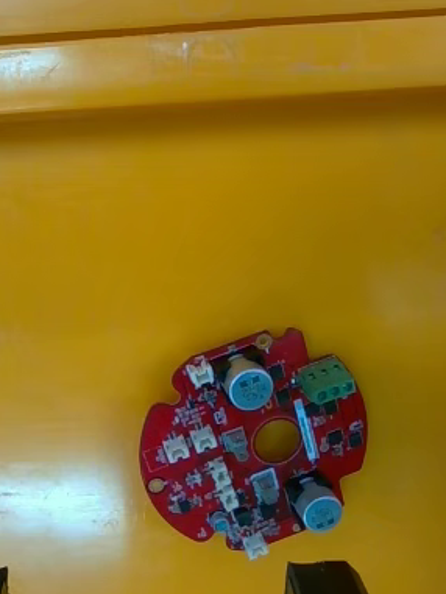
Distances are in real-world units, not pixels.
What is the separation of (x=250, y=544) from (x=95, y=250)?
5.21 inches

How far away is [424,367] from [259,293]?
2.86 inches

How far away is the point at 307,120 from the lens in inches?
8.25

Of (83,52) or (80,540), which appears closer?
(83,52)

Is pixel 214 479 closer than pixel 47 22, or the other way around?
pixel 47 22

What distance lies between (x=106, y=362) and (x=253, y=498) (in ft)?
0.259

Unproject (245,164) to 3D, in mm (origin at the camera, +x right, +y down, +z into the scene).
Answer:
(7, -45, 212)

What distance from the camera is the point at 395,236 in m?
0.227

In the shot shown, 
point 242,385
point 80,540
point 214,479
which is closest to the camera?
point 242,385

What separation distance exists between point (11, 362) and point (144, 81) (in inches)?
5.13

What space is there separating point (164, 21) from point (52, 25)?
0.025m

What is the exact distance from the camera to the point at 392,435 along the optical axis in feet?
0.837

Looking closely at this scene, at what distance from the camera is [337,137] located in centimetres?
21.3

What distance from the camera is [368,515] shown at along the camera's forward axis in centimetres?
26.7

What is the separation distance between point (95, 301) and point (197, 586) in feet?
0.463

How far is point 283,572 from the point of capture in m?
0.273

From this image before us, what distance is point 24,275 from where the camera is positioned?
216mm

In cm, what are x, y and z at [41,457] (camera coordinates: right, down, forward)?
(-7.3, 6.5, 24.2)

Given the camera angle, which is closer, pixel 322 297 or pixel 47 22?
pixel 47 22

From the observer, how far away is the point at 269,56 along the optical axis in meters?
0.141

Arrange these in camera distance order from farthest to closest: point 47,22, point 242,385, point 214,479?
point 214,479 → point 242,385 → point 47,22

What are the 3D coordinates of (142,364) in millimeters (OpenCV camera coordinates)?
(-31, 26, 233)

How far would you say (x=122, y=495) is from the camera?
25.1 cm
